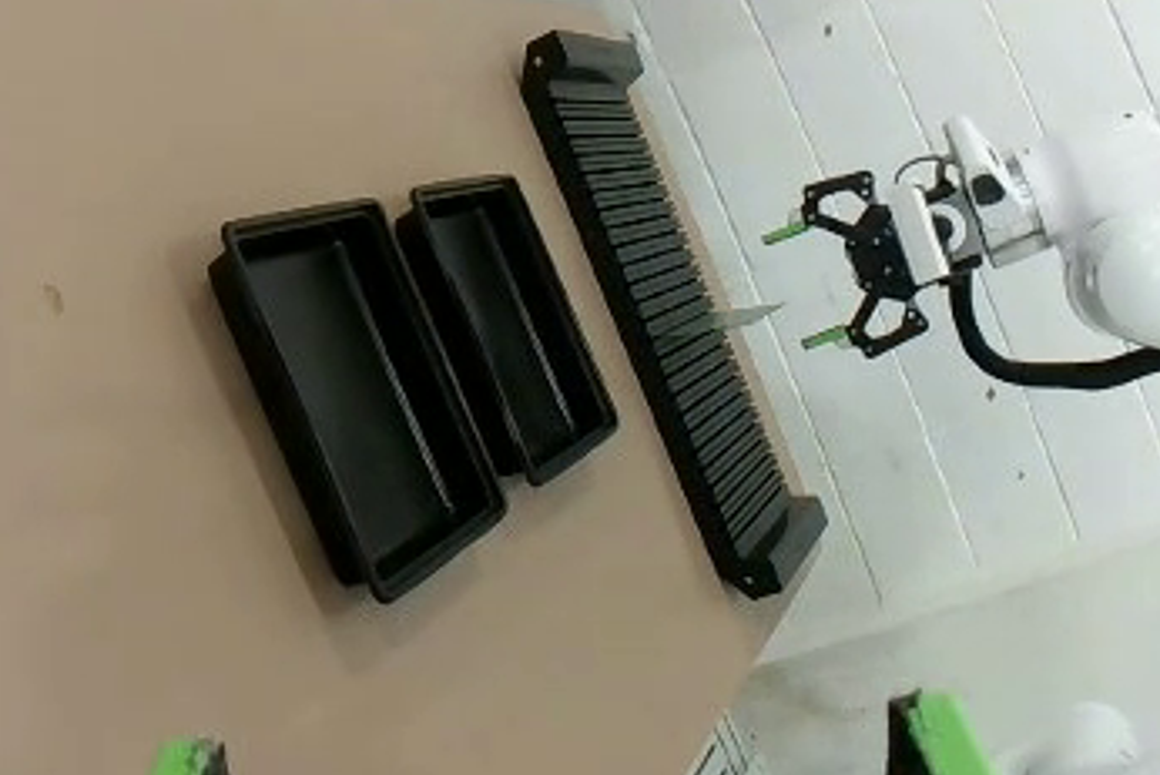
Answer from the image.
[request] Between the rack and the trays, which is further from where the shot was taken?
A. the trays
B. the rack
[reply] B.
[request] What's your best estimate of how long the trays is?
A. 338mm
B. 62mm
C. 192mm
D. 109mm
[reply] C.
[request] Judging from the image, how far is the rack seen at (665, 310) from the trays seen at (350, 404)?
A. 261mm
B. 162mm
C. 421mm
[reply] C.
